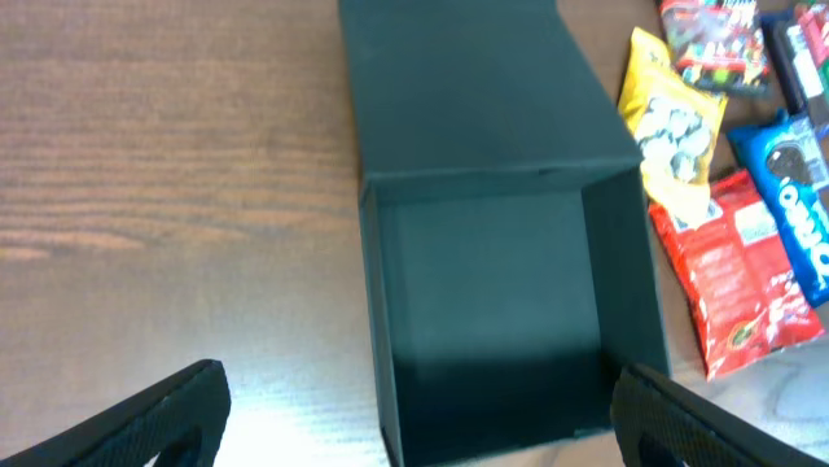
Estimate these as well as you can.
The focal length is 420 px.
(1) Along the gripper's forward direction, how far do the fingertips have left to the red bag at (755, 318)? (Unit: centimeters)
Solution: Approx. 22.4 centimeters
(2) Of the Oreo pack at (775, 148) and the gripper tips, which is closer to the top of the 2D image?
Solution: The Oreo pack at (775, 148)
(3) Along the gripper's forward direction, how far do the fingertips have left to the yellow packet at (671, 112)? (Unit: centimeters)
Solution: Approx. 30.3 centimeters
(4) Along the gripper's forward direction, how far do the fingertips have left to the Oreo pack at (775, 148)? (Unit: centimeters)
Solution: Approx. 30.1 centimeters
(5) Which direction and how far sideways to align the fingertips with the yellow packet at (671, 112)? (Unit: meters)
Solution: Right 0.220 meters
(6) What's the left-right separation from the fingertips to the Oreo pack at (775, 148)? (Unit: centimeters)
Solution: Right 32.1 centimeters
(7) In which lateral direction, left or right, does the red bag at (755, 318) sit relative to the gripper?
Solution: Right
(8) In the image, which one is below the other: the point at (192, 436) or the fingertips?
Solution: The point at (192, 436)
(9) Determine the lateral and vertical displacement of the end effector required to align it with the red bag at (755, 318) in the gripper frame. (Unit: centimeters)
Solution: Right 29.5 centimeters; down 15.4 centimeters
